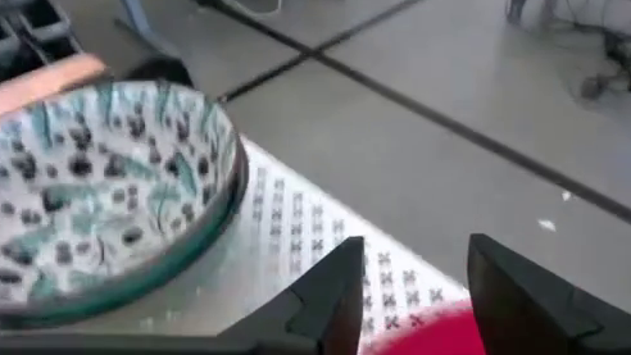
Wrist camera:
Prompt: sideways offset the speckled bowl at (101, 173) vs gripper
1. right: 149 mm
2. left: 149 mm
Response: 2. left: 149 mm

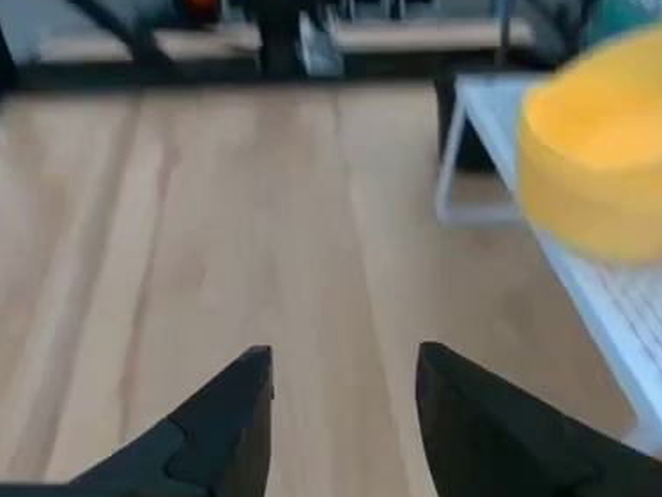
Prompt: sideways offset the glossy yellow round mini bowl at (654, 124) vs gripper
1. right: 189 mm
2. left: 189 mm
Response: 1. right: 189 mm

